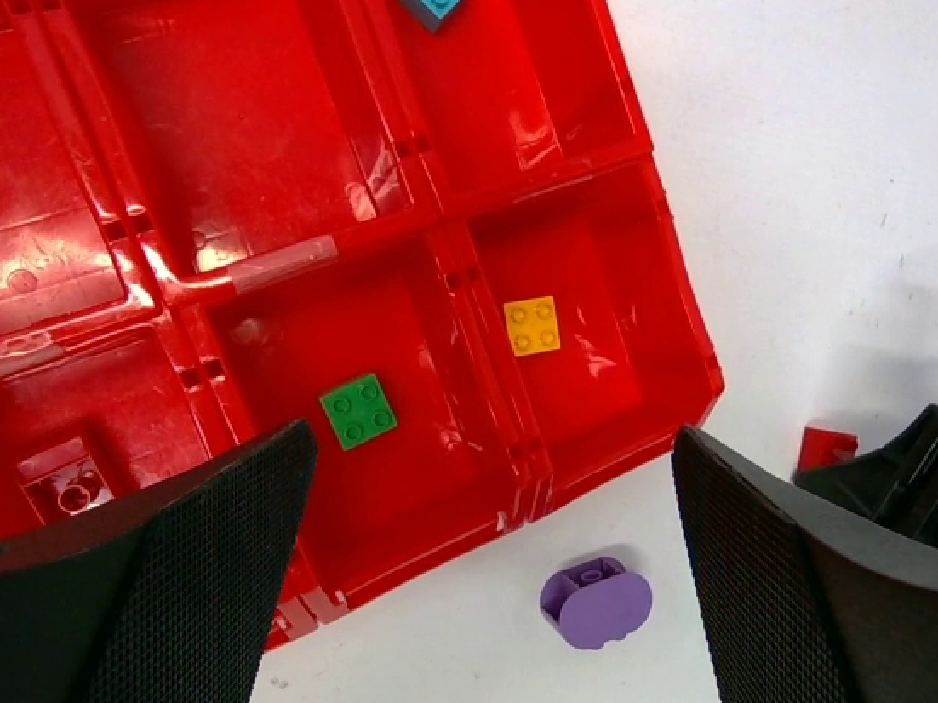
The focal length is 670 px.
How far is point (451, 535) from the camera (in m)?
0.355
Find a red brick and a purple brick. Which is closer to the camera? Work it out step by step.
Red brick: pixel (68, 477), depth: about 30.9 cm
Purple brick: pixel (596, 601), depth: about 39.6 cm
Depths: 30.9 < 39.6
Closer to the camera: red brick
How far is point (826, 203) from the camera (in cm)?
48.5
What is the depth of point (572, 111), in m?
0.375
